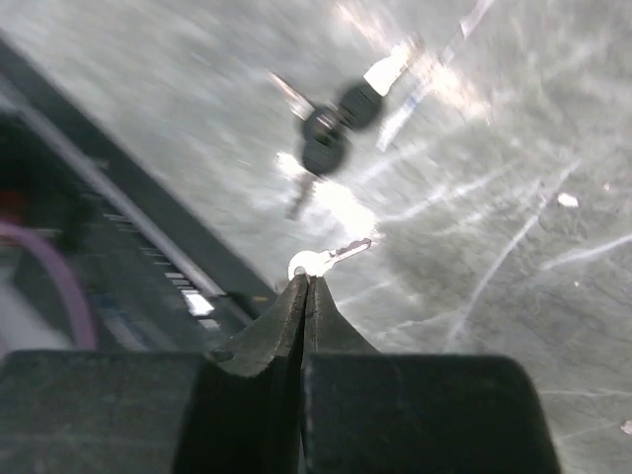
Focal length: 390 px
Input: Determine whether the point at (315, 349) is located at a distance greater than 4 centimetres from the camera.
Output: Yes
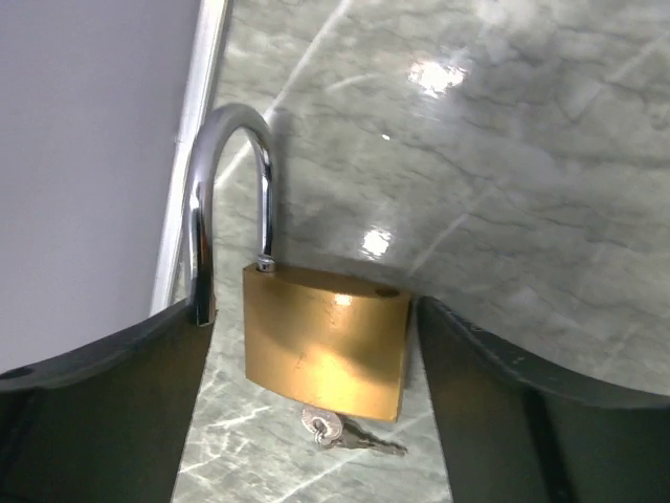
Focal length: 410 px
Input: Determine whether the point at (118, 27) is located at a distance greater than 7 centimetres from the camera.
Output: Yes
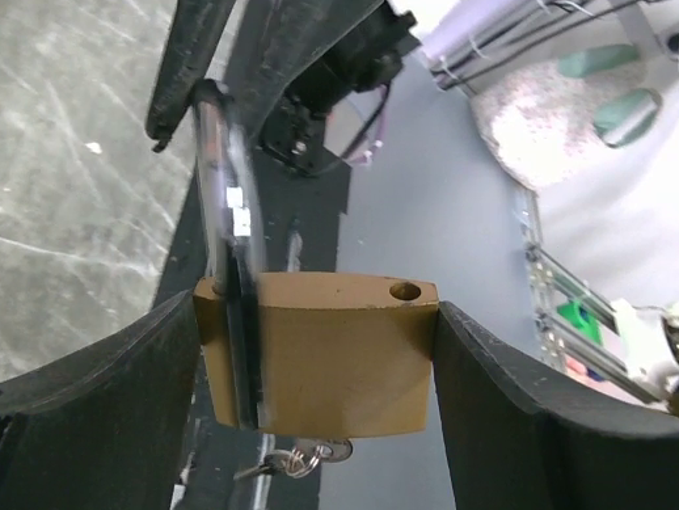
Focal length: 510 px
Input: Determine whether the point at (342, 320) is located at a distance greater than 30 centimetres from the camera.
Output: No
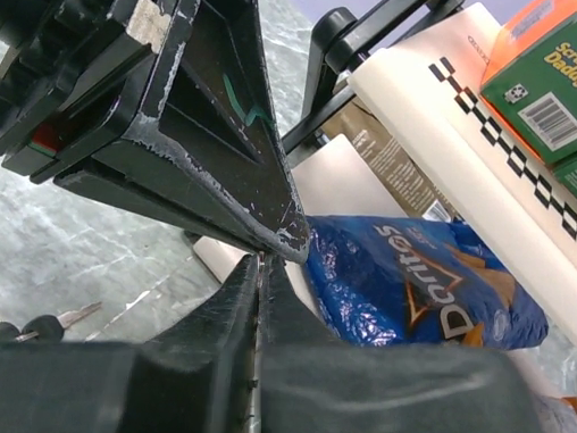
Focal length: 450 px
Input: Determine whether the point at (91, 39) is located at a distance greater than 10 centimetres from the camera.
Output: No
